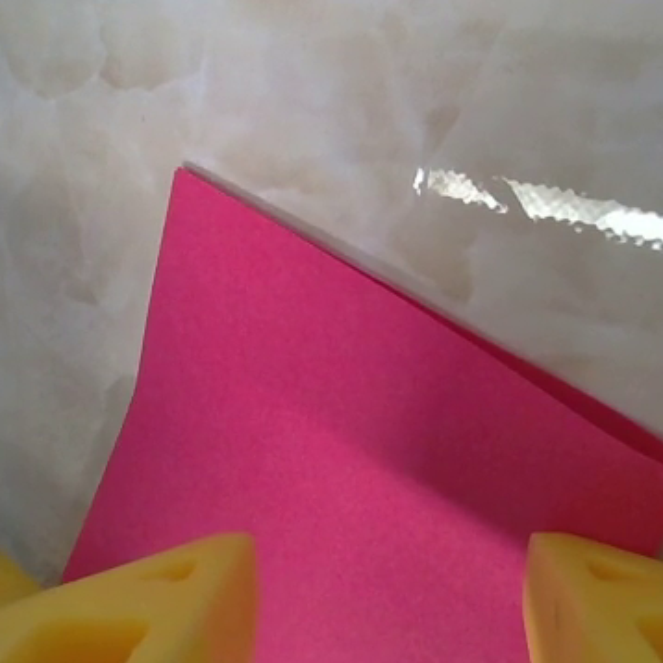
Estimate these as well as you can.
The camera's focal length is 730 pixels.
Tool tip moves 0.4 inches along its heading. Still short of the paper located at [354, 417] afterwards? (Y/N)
Y
